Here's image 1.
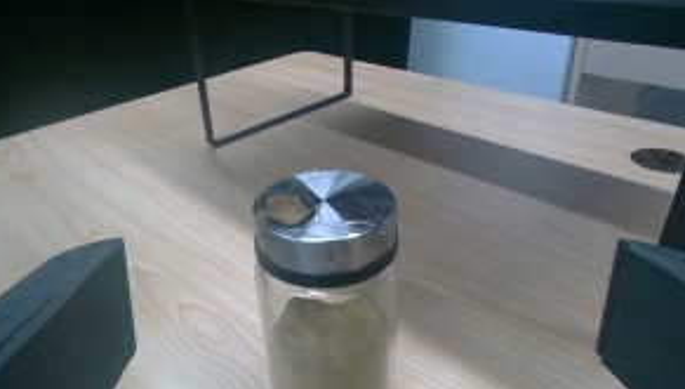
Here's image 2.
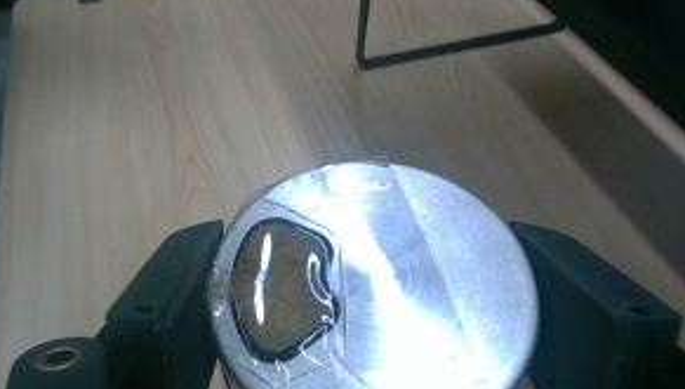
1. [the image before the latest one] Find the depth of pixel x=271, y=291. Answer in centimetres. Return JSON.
{"value_cm": 23.8}
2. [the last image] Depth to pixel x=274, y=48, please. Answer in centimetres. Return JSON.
{"value_cm": 61.2}
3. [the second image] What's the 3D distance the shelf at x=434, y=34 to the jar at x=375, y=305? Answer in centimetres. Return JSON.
{"value_cm": 60.7}
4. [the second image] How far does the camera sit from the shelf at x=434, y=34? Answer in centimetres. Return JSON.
{"value_cm": 64.2}
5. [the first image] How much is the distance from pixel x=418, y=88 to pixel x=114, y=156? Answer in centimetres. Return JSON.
{"value_cm": 46.3}
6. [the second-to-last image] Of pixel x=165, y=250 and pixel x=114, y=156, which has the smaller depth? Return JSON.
{"value": "pixel x=165, y=250"}
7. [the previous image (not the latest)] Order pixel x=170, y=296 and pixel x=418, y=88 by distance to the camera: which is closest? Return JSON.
{"value": "pixel x=170, y=296"}
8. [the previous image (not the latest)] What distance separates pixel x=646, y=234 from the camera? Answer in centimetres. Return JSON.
{"value_cm": 44.0}
